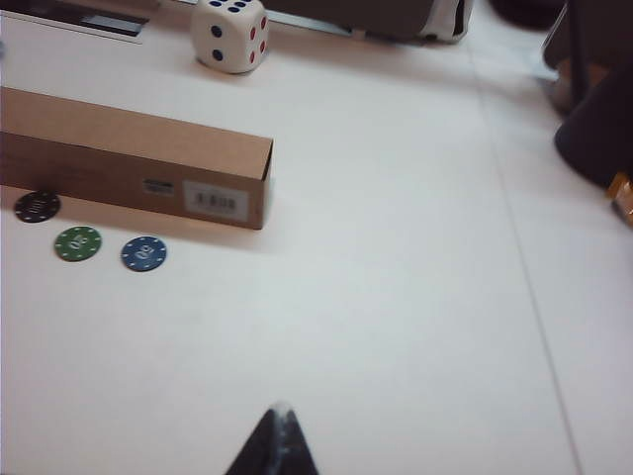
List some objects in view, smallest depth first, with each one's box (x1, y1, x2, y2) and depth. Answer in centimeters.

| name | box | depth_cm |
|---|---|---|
| brown cardboard box | [0, 88, 273, 229] | 39.1 |
| green poker chip | [54, 227, 102, 262] | 40.1 |
| blue poker chip | [121, 236, 167, 272] | 40.5 |
| black poker chip | [14, 191, 61, 223] | 42.0 |
| large white die | [191, 0, 269, 73] | 57.6 |

